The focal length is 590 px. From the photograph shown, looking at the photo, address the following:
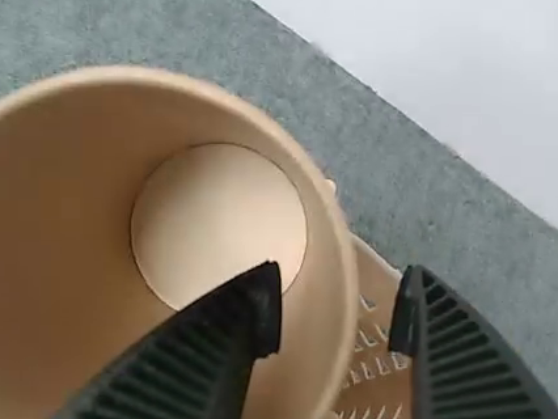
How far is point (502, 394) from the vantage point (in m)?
0.09

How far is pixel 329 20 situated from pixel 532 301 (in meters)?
0.21

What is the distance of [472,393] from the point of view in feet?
0.30

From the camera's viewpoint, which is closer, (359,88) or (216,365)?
(216,365)

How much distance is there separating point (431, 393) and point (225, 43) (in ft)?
0.91

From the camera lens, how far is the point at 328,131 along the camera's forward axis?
344 mm

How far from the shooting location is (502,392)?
9.2 centimetres

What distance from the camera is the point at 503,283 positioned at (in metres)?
0.35

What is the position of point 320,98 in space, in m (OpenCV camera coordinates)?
(0.024, -0.065, 0.344)

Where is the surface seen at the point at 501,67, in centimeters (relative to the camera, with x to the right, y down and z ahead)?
(12.6, -8.1, 32.9)

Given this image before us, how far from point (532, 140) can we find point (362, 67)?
11.1 centimetres

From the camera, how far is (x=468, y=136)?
356 mm

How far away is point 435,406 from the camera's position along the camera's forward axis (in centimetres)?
9.1

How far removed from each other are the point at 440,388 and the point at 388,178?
260 mm

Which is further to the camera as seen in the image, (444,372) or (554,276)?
(554,276)

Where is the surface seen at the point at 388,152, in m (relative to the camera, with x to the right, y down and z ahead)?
(0.065, -0.034, 0.348)

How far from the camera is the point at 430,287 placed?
0.398 feet

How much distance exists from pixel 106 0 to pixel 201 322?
0.27 meters

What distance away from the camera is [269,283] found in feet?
0.41

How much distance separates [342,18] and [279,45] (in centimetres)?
4.1

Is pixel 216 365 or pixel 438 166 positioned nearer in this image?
pixel 216 365
